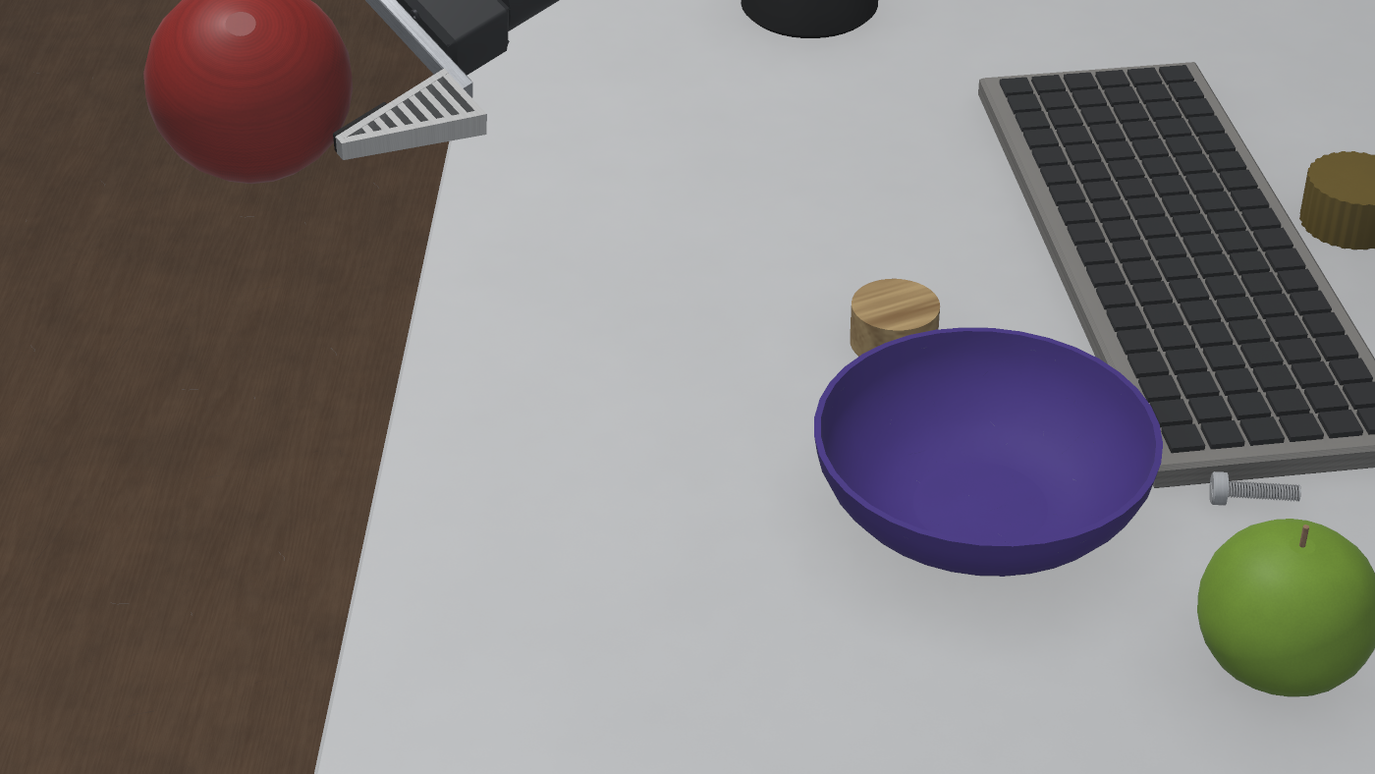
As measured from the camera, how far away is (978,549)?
0.96 meters

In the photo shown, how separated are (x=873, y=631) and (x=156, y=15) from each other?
204.9cm

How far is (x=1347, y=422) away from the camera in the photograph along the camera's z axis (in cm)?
107.4

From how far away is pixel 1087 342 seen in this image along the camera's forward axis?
1154 mm

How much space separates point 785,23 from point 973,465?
417 mm

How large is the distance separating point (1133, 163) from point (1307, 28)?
22.4 cm

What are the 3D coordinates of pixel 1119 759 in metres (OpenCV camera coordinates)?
(0.175, 0.151, 0.931)

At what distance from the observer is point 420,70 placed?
2708 millimetres

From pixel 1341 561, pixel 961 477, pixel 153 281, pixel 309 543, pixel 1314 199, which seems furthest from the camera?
pixel 153 281

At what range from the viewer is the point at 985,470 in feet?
3.51

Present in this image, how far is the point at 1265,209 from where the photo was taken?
1.22 metres

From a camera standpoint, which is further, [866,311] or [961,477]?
[866,311]

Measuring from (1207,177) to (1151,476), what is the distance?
299 millimetres

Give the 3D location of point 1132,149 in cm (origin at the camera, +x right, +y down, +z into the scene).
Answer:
(24.7, -13.1, 127.0)

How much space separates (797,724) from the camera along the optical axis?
3.112 feet

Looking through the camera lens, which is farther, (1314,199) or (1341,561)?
(1314,199)

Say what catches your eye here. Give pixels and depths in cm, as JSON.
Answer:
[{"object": "bolt", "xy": [1248, 490], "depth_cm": 104.8}, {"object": "bowl", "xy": [987, 449], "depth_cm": 108.0}]

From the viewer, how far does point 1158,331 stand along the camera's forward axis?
1132 mm
